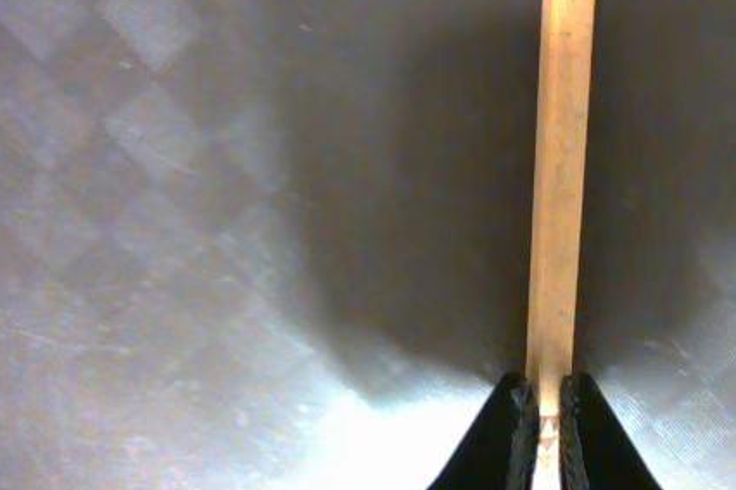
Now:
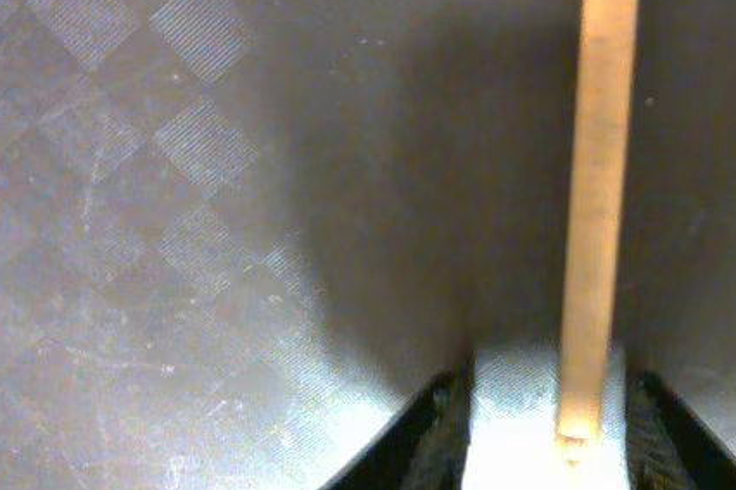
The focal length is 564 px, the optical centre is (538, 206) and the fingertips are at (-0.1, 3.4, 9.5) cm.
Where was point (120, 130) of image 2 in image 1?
[70, 117]
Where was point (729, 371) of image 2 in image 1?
[669, 342]
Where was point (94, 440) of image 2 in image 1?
[52, 424]
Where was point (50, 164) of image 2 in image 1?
[2, 151]
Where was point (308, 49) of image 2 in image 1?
[254, 37]
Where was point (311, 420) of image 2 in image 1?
[266, 398]
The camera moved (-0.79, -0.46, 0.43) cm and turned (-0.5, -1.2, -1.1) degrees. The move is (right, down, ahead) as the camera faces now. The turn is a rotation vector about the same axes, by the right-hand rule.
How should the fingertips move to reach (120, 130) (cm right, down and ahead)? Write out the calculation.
In image 1: (70, 117)
Lens distortion: small
Without the rotation = (70, 117) rotated by (0.5, 1.2, 1.1) degrees = (91, 105)
Shift in x = 91 - 120 = -29 px
Pixels from centre = 91 - 538 = -447 px
Depth = (focal length * move right - pixels from centre * move ahead) / shift = (564 * (-0.79) - (-447) * 0.43) / (-29) = (-445.56 - (-192.21)) / (-29) = -253.35 / (-29) = 8.7 cm
Right of the camera = (x - centre x) * depth / focal length = (120 - 538) * 8.7 / 564 = -6.4 cm
Down from the camera = (y - centre y) * depth / focal length = (130 - 206) * 8.7 / 564 = -1.2 cm
Offset = (right, down, depth) - fingertips = (-6.4, -1.2, 8.7) - (-0.1, 3.4, 9.5) = (-6.3, -4.6, -0.8) cm
Would the fingertips close on that exact spot? no
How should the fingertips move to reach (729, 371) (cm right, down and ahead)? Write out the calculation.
In image 1: (669, 342)
Lens distortion: small
Without the rotation = (669, 342) rotated by (0.5, 1.2, 1.1) degrees = (679, 340)
Shift in x = 679 - 729 = -50 px
Pixels from centre = 679 - 538 = 141 px
Depth = (focal length * move right - pixels from centre * move ahead) / shift = (564 * (-0.79) - 141 * 0.43) / (-50) = (-445.56 - 60.63) / (-50) = -506.19 / (-50) = 10.1 cm
Right of the camera = (x - centre x) * depth / focal length = (729 - 538) * 10.1 / 564 = 3.4 cm
Down from the camera = (y - centre y) * depth / focal length = (371 - 206) * 10.1 / 564 = 3.0 cm
Offset = (right, down, depth) - fingertips = (3.4, 3.0, 10.1) - (-0.1, 3.4, 9.5) = (3.5, -0.4, 0.6) cm
Would the fingertips close on that exact spot? maybe
